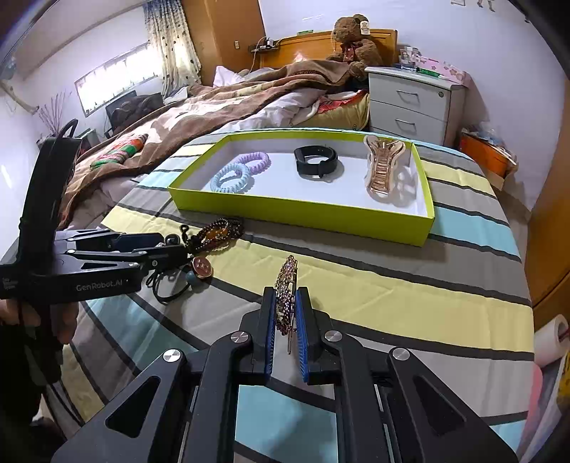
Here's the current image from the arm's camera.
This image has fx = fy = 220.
which is deeper the green tray at (306, 214) or the spot at (286, 289)

The green tray.

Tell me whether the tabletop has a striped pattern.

Yes, the tabletop is covered in coloured stripes.

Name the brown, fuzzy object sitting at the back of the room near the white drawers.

Teddy bear

Tell me how far into the scene the striped desk at (374, 285) sits, measured from the camera. Round it.

15 cm.

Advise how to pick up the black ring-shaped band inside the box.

Pinch one side of the band gently and lift

What distance separates the green tray at (306, 214) from the striped desk at (374, 285)? Round it.

8 cm.

